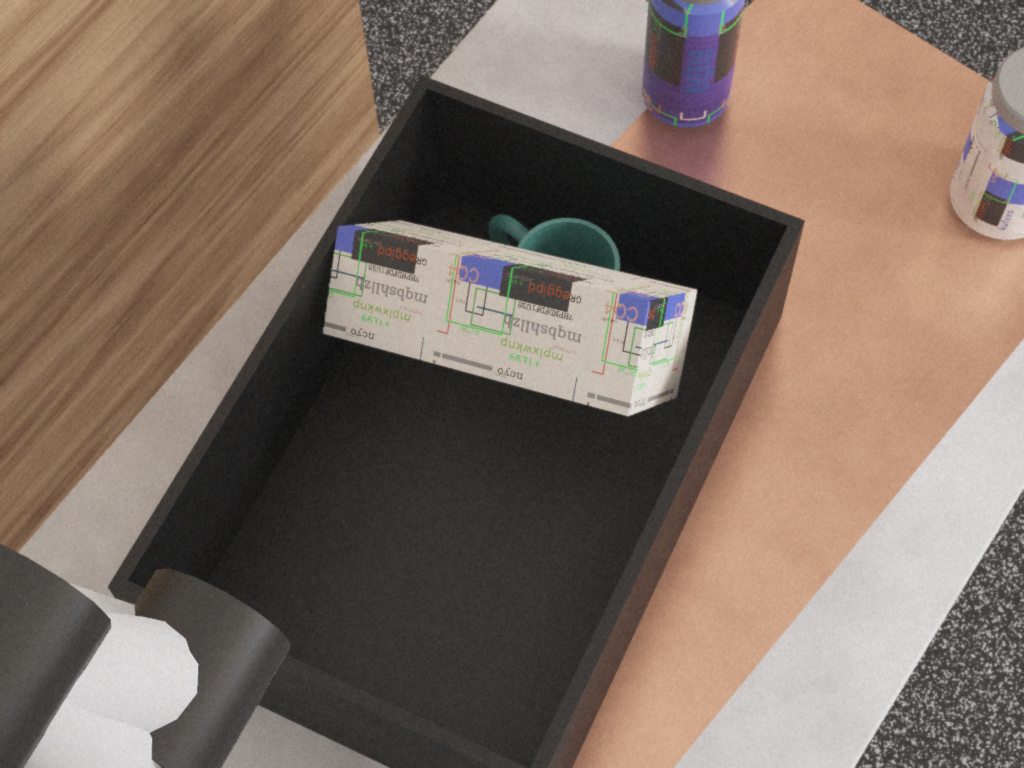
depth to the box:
986 mm.
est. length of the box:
218 mm.
